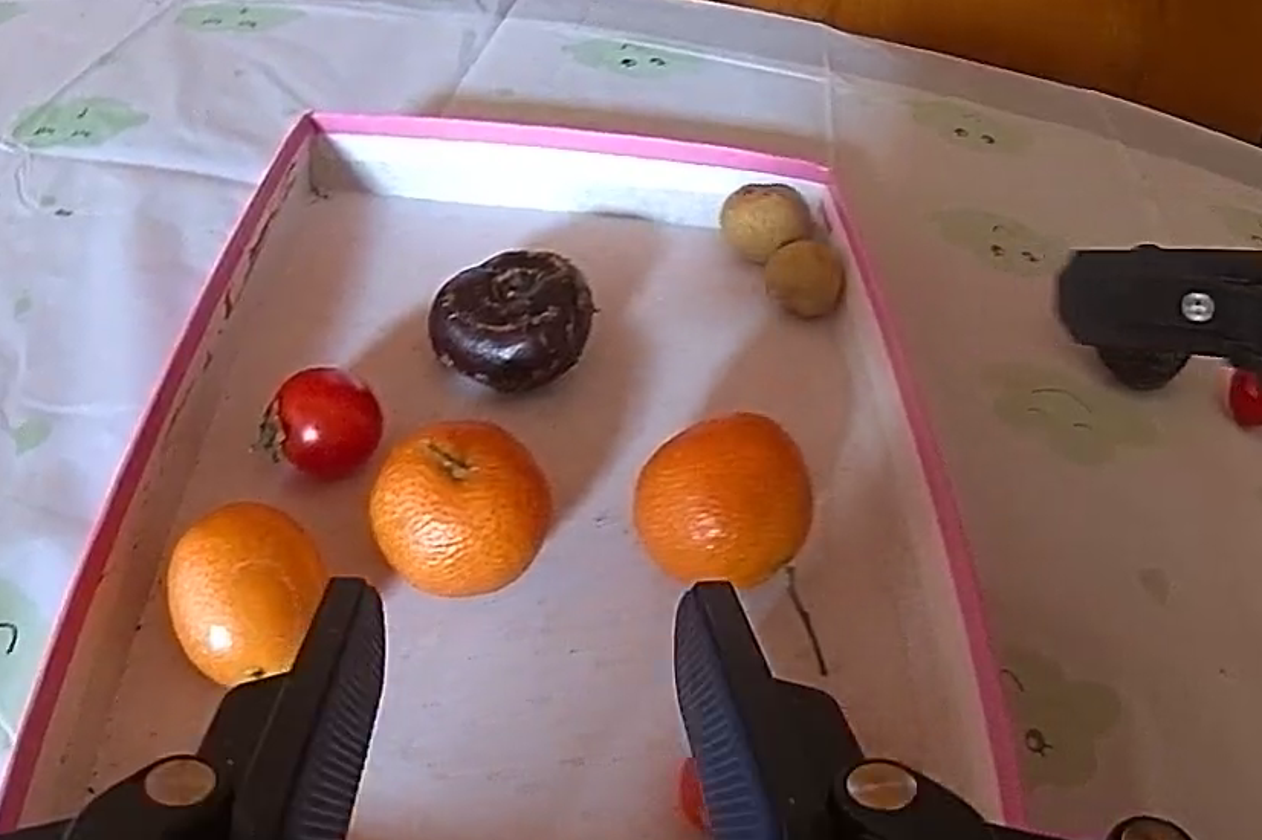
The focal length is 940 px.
I want a half-size crop that includes the part of the shallow pink-rimmed tray at x=928, y=451. Which half do I discard, left or right?

left

The shallow pink-rimmed tray at x=928, y=451 never gets reached by a sideways scan starting at the image centre if the scan goes which way, left or right?

left

